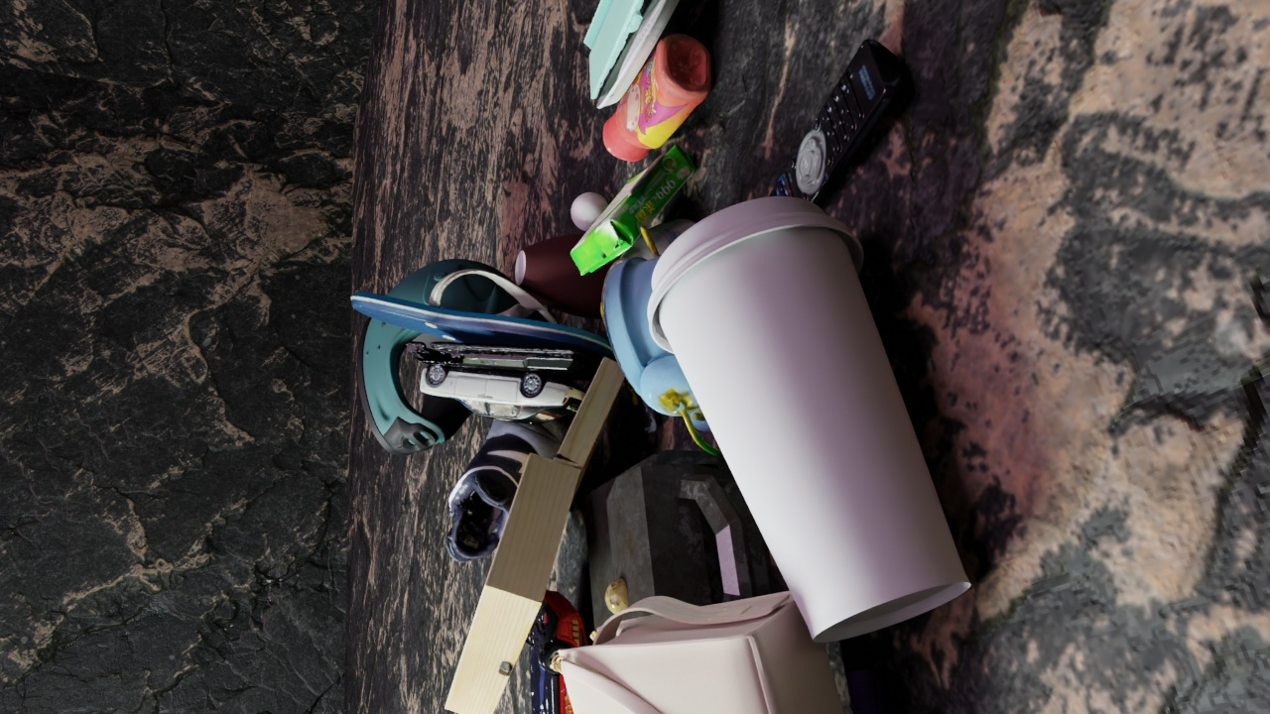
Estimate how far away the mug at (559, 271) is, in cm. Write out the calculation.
Opposite edges: (513, 271), (608, 271)
True span across the line of sight ≈ 9.7 cm
Apparent span = 608 - 513 = 95 px
Focal length ≈ 910 px
Distance from the camera = focal length * true span / apparent span = 910 * 9.7 / 95 = 92.9 cm
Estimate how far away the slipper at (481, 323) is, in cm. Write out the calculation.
Opposite edges: (354, 293), (611, 352)
True span across the line of sight ≈ 27.1 cm
Apparent span = sqrt((611 - 354)^2 + (352 - 293)^2) = 264 px
Distance from the camera = focal length * true span / apparent span = 910 * 27.1 / 264 = 93.4 cm
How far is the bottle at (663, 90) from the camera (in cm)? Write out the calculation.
Opposite edges: (700, 42), (622, 160)
True span across the line of sight ≈ 12.4 cm
Apparent span = sqrt((700 - 622)^2 + (160 - 42)^2) = 141 px
Distance from the camera = focal length * true span / apparent span = 910 * 12.4 / 141 = 80.0 cm
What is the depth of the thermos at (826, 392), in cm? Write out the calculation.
Opposite edges: (728, 207), (868, 633)
True span across the line of sight ≈ 24.6 cm
Apparent span = sqrt((868 - 728)^2 + (633 - 207)^2) = 448 px
Distance from the camera = focal length * true span / apparent span = 910 * 24.6 / 448 = 50.0 cm
